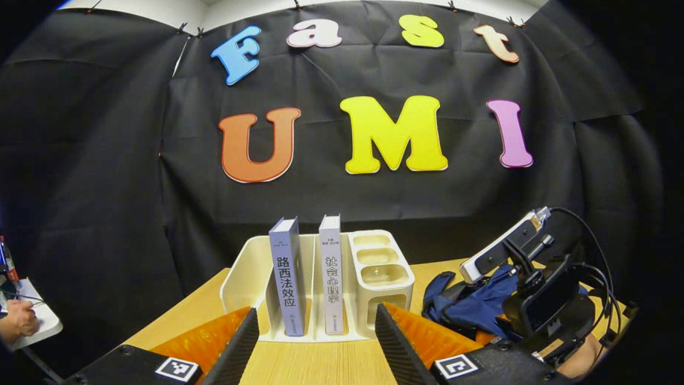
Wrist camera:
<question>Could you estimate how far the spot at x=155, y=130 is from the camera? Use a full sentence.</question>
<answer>The spot at x=155, y=130 is at a depth of 27.1 in.</answer>
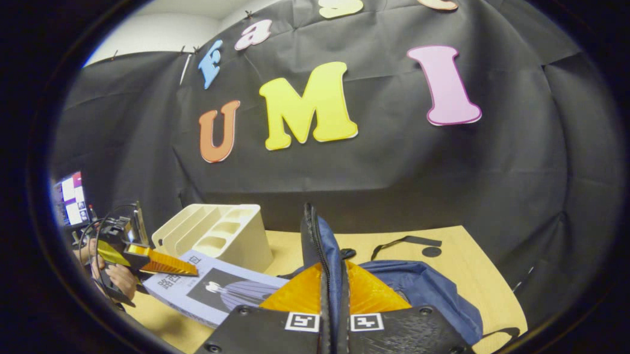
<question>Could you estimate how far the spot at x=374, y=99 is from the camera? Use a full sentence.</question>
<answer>The spot at x=374, y=99 is at a depth of 21.3 in.</answer>
